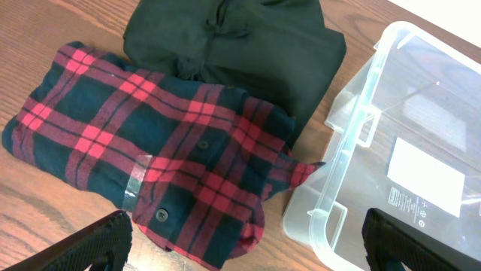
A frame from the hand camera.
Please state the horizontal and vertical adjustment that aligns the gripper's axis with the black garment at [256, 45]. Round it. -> Right: 2 centimetres, up: 4 centimetres.
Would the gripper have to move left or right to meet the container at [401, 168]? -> Right.
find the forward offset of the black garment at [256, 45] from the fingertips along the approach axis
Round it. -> 27 centimetres.
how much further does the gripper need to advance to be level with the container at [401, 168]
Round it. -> 23 centimetres.
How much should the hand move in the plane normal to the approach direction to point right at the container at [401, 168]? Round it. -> Right: 24 centimetres, down: 13 centimetres.
